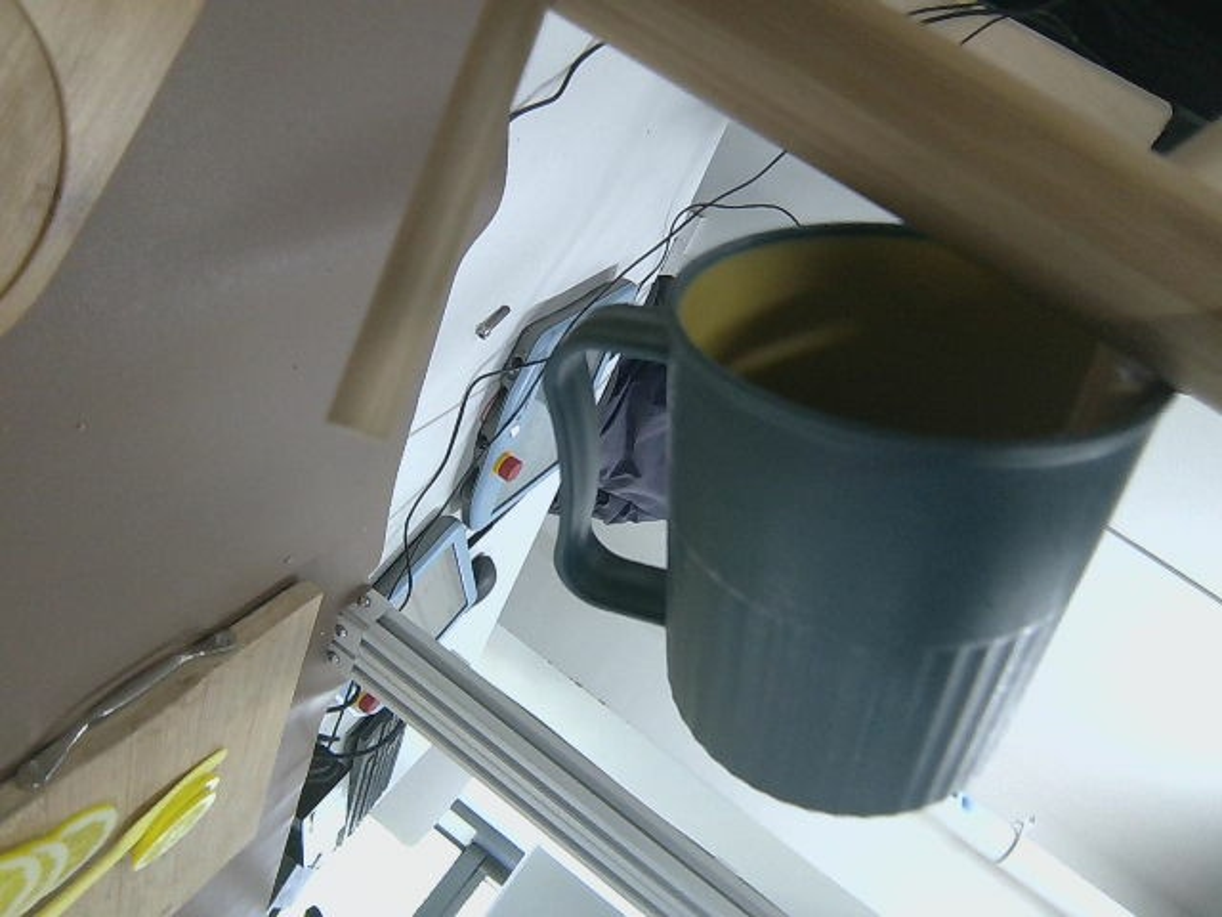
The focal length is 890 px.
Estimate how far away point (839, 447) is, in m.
0.129
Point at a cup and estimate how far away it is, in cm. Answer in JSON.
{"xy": [905, 444], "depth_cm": 12.5}
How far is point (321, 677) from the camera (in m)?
0.654
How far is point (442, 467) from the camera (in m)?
0.934
